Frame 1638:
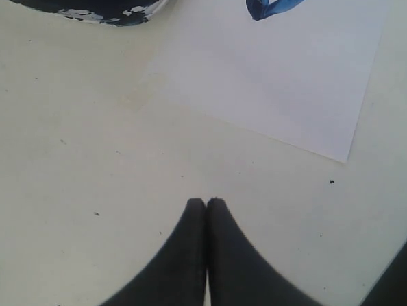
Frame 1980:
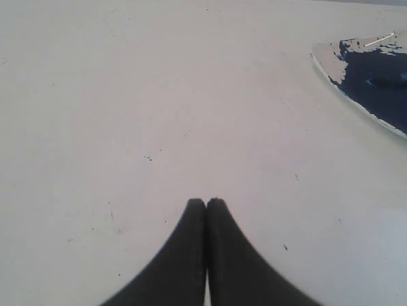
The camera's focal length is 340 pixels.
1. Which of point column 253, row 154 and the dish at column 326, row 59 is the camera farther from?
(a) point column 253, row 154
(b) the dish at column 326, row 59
(b) the dish at column 326, row 59
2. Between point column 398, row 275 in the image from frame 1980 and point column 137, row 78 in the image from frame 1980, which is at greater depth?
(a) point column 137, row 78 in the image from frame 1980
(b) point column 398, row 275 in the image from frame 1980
(a) point column 137, row 78 in the image from frame 1980
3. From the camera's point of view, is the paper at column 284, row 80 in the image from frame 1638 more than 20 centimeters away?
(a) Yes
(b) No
(a) Yes
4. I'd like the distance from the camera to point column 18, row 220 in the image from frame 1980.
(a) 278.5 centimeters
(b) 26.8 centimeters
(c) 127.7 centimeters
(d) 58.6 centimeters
(b) 26.8 centimeters
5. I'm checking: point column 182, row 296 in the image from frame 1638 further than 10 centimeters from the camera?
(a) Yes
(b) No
(b) No
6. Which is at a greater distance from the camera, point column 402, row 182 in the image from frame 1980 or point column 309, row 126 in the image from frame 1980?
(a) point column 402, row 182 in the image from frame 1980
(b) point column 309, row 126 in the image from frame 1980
(b) point column 309, row 126 in the image from frame 1980
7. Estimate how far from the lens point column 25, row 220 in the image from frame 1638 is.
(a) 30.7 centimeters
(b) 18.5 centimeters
(a) 30.7 centimeters
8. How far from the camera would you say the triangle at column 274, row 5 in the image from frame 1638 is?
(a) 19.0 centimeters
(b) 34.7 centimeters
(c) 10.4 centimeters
(b) 34.7 centimeters
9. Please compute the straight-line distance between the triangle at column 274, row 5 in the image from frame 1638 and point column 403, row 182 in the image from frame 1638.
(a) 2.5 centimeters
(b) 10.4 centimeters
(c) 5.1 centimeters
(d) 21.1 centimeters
(d) 21.1 centimeters
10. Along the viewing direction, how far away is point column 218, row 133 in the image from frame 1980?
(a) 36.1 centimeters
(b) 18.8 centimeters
(a) 36.1 centimeters
